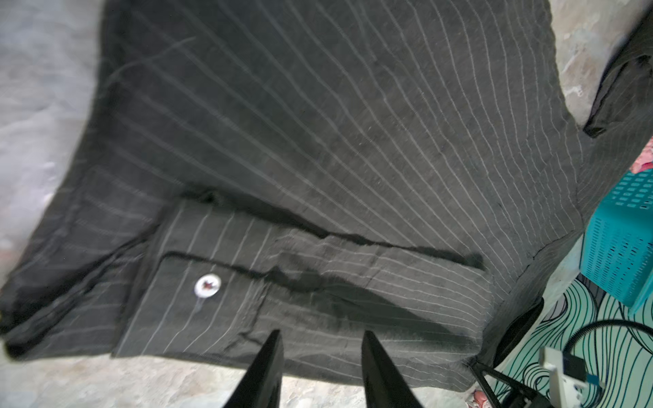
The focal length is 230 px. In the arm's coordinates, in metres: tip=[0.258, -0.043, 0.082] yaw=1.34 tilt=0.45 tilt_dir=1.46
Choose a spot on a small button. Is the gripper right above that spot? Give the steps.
Small button: pixel (207, 285)
Where the gripper would land: (275, 253)
Error right in the picture ≈ -0.041 m
Error up in the picture ≈ -0.002 m
Picture right, in the arm's axes = (cos(yaw), sin(yaw)) = (cos(1.34), sin(1.34)) = (0.229, 0.973)
Picture up, in the arm's axes = (-sin(yaw), cos(yaw)) = (-0.973, 0.229)
Move = error right × picture right + error up × picture up = -0.041 × (0.229, 0.973) + (-0.002) × (-0.973, 0.229) = (-0.007, -0.040) m
Target = tip + move = (0.258, -0.043) + (-0.007, -0.040) = (0.251, -0.083) m
Length of the move = √((-0.007)² + (-0.040)²) = 0.041 m
Lined up (within 0.02 m)? 0.041 ≥ 0.02, so no
